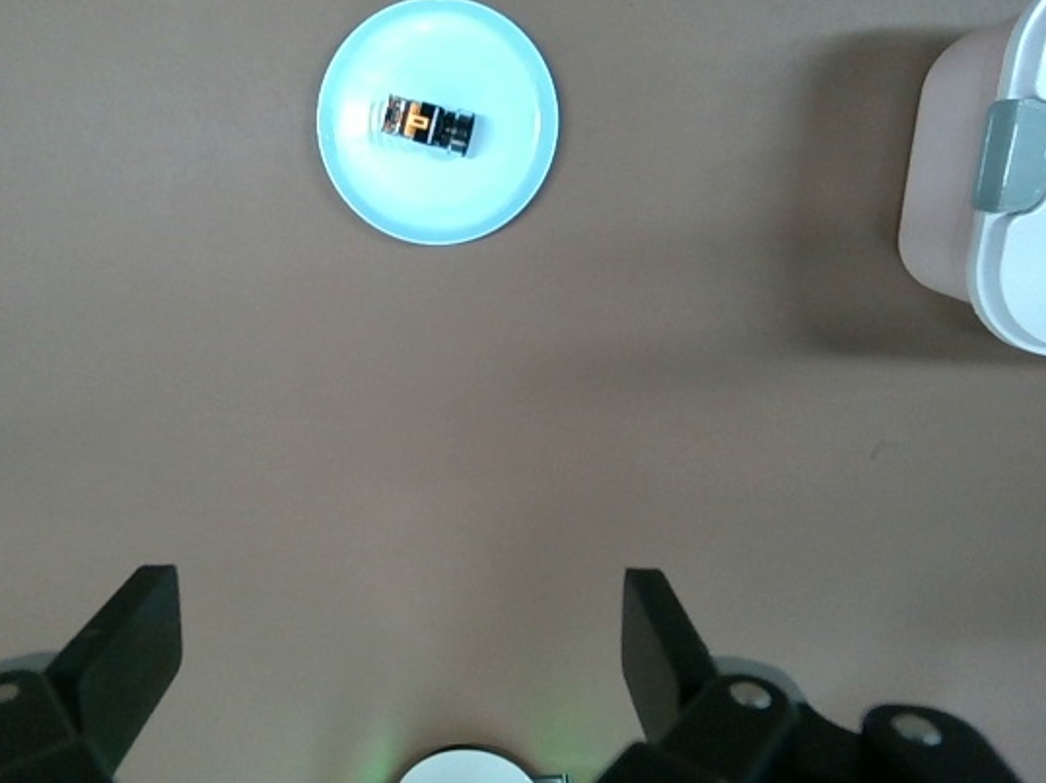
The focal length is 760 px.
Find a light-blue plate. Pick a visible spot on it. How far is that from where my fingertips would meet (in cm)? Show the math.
Where the fingertips would meet: pixel (402, 609), depth ≈ 16.4 cm
Light-blue plate: pixel (450, 53), depth ≈ 57.5 cm
Ahead = object depth - fingertip depth = 57.5 - 16.4 = 41.1 cm
Right of the fingertips ≈ 1.1 cm
Down from the fingertips ≈ -27.0 cm
Straight-line distance = sqrt(ahead^2 + right^2 + down^2) = sqrt(41.1^2 + 1.1^2 + (-27.0)^2) = 49.2 cm
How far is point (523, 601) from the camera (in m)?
0.676
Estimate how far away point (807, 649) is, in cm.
67.5
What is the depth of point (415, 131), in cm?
56.1
